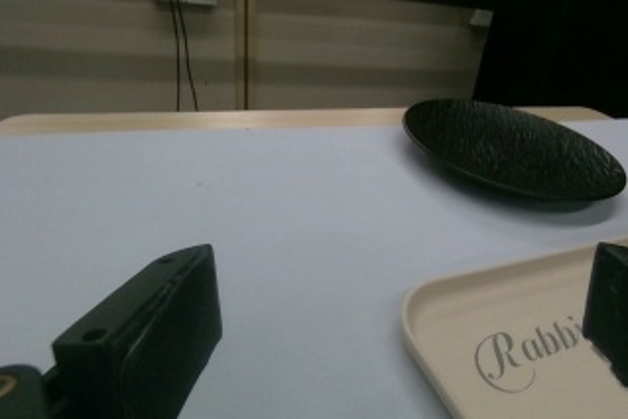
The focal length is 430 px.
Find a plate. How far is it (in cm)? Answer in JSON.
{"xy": [512, 148], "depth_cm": 42.3}
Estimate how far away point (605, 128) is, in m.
0.560
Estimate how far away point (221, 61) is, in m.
1.361
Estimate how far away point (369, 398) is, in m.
0.180
